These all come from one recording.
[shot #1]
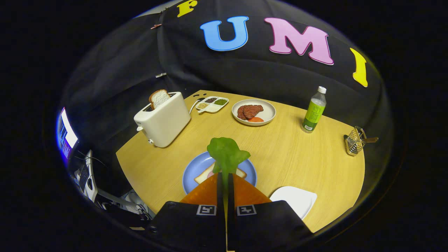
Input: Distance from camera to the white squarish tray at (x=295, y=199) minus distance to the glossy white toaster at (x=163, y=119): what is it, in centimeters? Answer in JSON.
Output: {"value_cm": -15}
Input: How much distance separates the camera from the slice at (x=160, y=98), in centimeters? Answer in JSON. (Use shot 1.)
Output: {"value_cm": 35}
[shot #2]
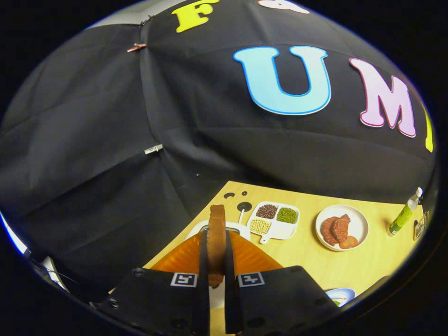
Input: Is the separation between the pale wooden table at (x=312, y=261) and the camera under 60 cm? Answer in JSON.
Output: {"value": true}
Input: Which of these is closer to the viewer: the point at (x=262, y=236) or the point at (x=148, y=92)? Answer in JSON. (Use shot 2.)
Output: {"value": "point at (x=262, y=236)"}
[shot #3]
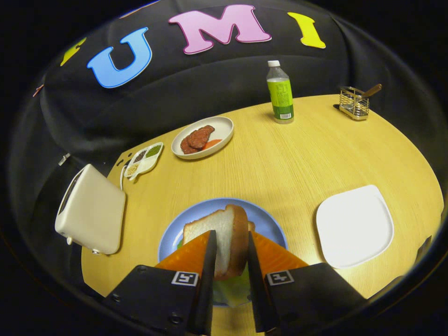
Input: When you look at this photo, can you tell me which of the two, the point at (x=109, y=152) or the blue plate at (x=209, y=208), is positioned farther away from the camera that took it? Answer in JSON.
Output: {"value": "point at (x=109, y=152)"}
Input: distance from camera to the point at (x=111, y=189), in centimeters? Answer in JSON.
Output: {"value_cm": 31}
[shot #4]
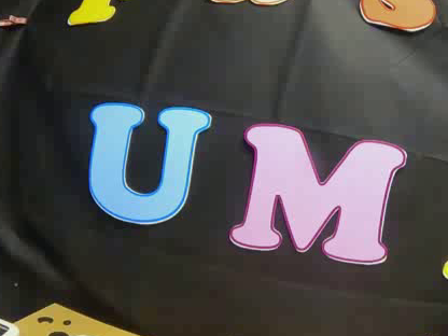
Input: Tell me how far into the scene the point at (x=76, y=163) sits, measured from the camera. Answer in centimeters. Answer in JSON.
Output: {"value_cm": 89}
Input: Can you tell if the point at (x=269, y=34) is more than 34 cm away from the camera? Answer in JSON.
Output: {"value": true}
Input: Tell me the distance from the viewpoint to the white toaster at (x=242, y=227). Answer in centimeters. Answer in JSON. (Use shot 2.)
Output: {"value_cm": 26}
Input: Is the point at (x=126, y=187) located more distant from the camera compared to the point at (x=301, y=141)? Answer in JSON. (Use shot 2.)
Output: {"value": true}
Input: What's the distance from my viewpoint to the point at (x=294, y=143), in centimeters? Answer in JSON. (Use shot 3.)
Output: {"value_cm": 34}
